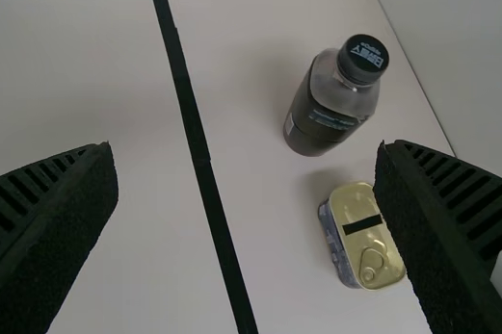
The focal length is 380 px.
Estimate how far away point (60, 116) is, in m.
0.394
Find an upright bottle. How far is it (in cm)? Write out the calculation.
Position in the image: (330, 100)
Edge pixels: (303, 79), (373, 114)
Span in pixels = √((373 - 303)² + (114 - 79)²) = 78 px
Real span ≈ 7.0 cm
Distance from the camera = focal length · real span / span in pixels = 380 · 7.0 / 78 = 34.1 cm
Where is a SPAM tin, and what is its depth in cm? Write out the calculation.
Position in the image: (362, 239)
Edge pixels: (338, 188), (378, 288)
Span in pixels = √((378 - 338)² + (288 - 188)²) = 108 px
Real span ≈ 9.9 cm
Distance from the camera = focal length · real span / span in pixels = 380 · 9.9 / 108 = 34.8 cm
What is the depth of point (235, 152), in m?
0.420
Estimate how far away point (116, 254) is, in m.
0.353
